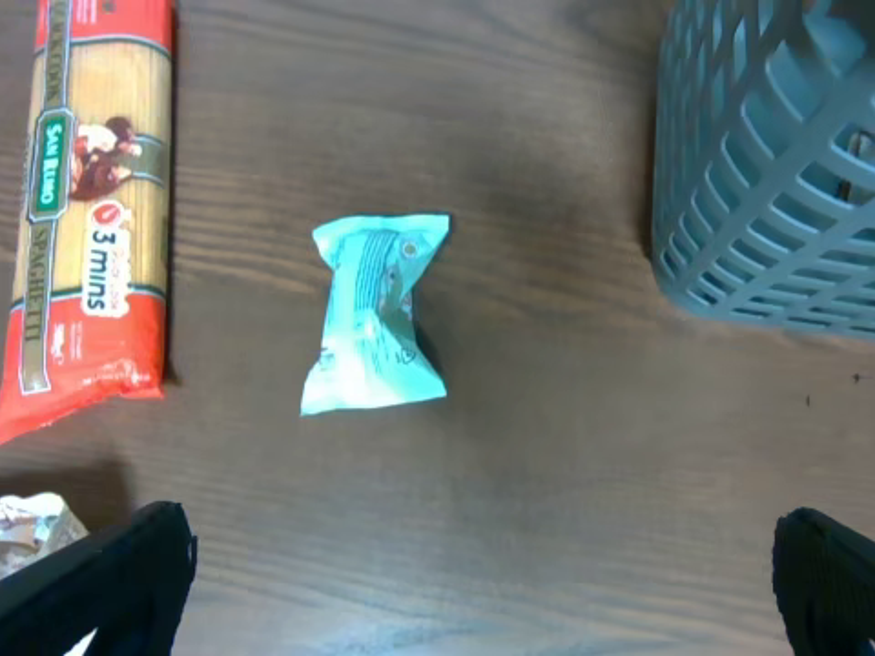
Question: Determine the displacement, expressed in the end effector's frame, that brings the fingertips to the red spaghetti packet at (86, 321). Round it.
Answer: 22 centimetres left; 7 centimetres down; 23 centimetres forward.

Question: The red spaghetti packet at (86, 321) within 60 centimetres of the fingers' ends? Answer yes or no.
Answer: Yes.

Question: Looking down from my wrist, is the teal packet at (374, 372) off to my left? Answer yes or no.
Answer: Yes.

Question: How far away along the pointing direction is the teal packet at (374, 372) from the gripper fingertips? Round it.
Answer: About 21 centimetres.

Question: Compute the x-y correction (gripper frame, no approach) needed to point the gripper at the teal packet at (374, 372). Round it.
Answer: 6 centimetres left; 9 centimetres down.

